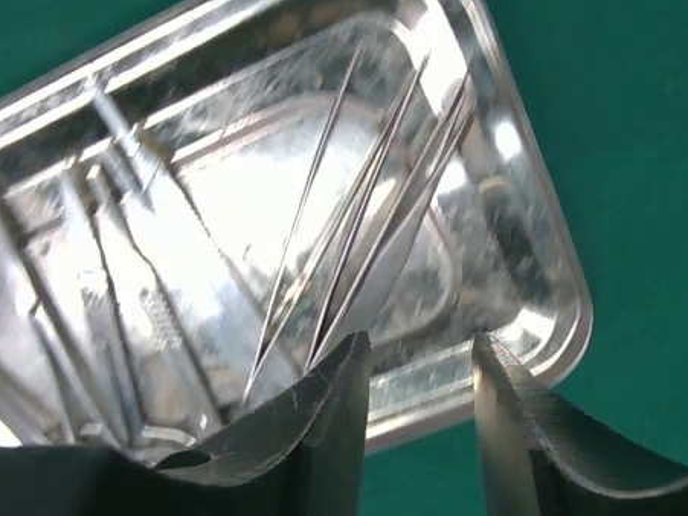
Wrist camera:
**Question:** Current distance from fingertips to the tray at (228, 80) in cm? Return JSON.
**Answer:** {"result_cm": 9.7}

